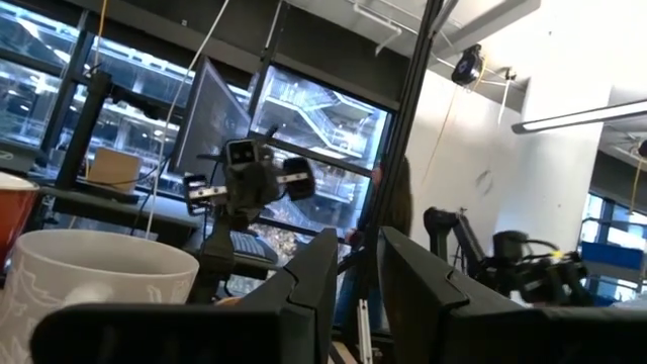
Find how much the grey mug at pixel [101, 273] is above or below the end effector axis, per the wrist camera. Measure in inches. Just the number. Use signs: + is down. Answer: 1.8
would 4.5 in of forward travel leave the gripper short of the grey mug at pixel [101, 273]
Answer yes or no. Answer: No
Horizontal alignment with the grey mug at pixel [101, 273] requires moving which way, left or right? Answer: left
